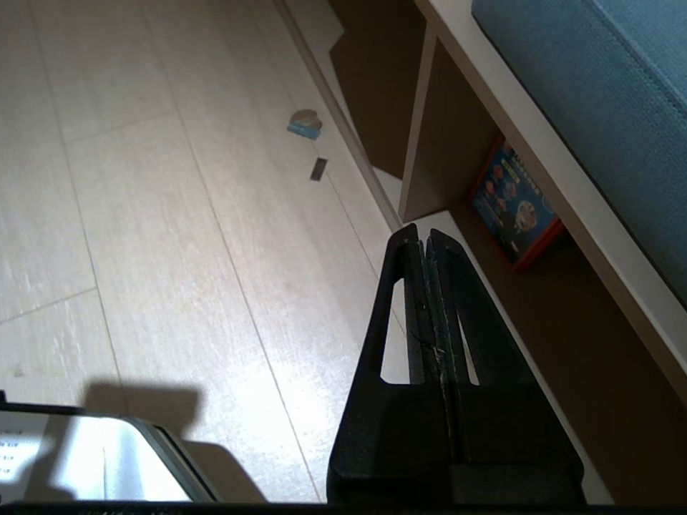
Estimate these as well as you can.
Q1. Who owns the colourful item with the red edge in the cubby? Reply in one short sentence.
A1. The photo can't show who owns it.

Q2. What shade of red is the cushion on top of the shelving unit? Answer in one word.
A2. Blue

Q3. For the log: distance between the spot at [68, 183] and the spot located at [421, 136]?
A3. 62.9 centimeters.

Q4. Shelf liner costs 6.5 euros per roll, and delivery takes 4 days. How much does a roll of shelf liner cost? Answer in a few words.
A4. 6.5 euros per roll

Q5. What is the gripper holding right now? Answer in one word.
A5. Nothing

